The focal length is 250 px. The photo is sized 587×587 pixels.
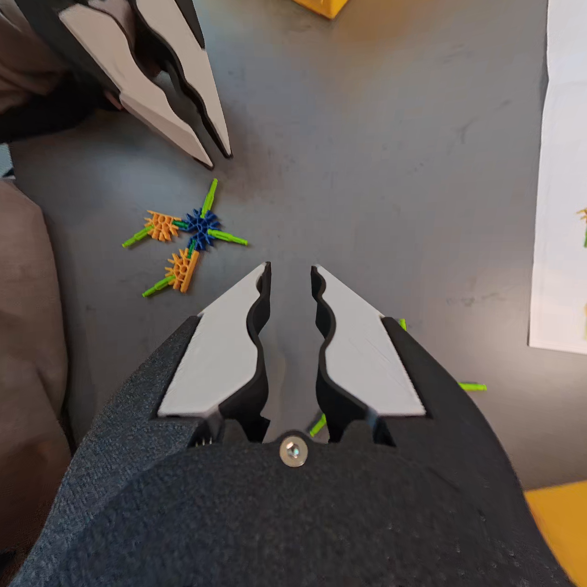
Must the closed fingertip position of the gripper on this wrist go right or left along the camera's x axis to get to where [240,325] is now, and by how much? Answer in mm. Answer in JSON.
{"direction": "left", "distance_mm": 20}

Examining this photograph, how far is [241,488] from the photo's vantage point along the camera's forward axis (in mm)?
46

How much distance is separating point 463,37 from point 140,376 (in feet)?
1.01

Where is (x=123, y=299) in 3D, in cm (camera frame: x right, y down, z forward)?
(-15.9, 0.6, 23.0)

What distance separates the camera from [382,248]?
0.19 meters

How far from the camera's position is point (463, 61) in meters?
0.19

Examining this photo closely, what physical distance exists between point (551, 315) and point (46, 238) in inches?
16.86

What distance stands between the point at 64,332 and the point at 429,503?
31.3 cm

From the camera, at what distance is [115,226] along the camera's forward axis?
23.9cm

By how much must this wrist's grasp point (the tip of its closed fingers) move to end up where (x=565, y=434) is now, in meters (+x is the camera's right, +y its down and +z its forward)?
(0.171, 0.103, 0.002)

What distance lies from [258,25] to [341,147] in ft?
0.49

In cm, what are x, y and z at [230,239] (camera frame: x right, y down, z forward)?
(-5.3, -4.6, 20.8)

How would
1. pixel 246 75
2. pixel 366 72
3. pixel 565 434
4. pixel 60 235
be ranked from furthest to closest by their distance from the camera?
pixel 60 235 > pixel 246 75 > pixel 366 72 > pixel 565 434

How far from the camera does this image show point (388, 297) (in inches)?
7.24

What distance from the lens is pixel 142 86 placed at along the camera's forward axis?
0.16 meters

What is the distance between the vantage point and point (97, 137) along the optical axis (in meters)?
0.26

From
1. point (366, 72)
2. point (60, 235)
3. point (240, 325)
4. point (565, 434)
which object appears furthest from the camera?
point (60, 235)

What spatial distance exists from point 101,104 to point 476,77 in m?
0.35

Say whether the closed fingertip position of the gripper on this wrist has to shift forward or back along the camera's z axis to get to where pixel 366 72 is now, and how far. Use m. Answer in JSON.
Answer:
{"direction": "forward", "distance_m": 0.051}

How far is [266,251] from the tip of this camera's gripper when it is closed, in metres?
0.06

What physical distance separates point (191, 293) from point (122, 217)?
0.353 feet

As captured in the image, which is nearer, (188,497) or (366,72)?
(188,497)

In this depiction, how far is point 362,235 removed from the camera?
7.56 inches

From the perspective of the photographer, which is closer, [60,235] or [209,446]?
[209,446]

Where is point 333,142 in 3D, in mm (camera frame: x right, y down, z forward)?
(33, -125, 204)

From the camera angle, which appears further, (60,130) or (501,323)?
(60,130)

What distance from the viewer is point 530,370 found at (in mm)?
162
